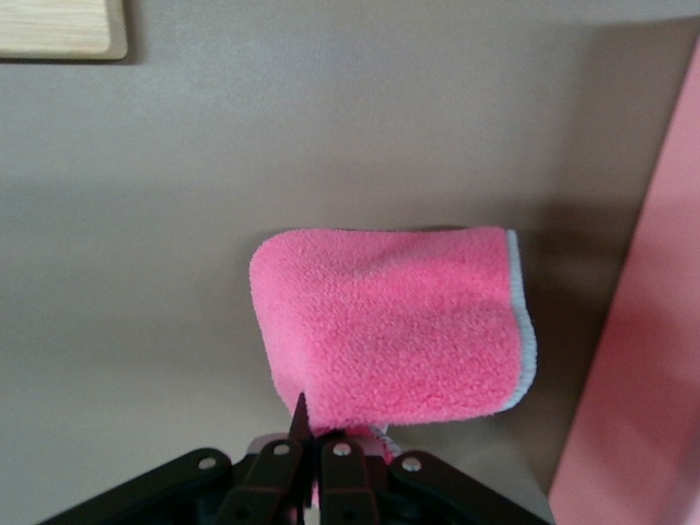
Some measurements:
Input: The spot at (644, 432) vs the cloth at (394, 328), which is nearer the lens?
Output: The cloth at (394, 328)
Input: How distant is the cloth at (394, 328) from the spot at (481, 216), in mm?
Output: 110 mm
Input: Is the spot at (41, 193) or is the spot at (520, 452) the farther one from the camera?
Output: The spot at (520, 452)
